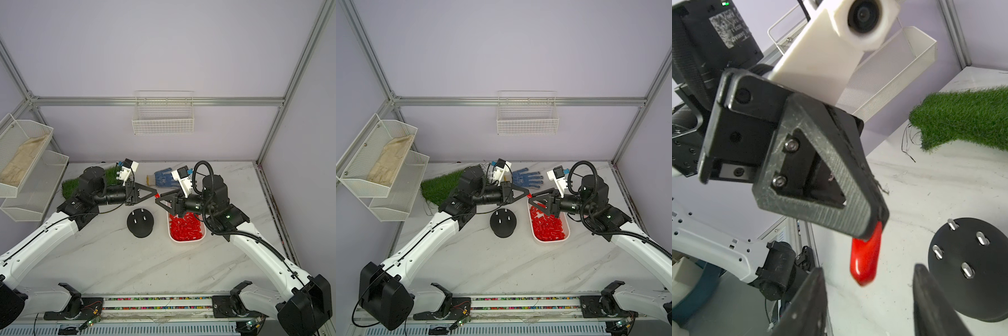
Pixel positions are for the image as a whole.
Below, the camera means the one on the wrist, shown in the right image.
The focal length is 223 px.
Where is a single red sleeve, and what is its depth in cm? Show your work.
Position in the image: (866, 259)
Edge pixels: (851, 251), (879, 254)
Apparent size = √((879 − 851)² + (254 − 251)²) = 28 px
Actual size ≈ 1.2 cm
Depth = focal length × actual size ÷ apparent size = 223 × 1.2 ÷ 28 = 9.6 cm
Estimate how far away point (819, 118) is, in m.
0.118
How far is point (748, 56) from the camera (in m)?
0.177
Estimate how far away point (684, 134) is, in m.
0.198
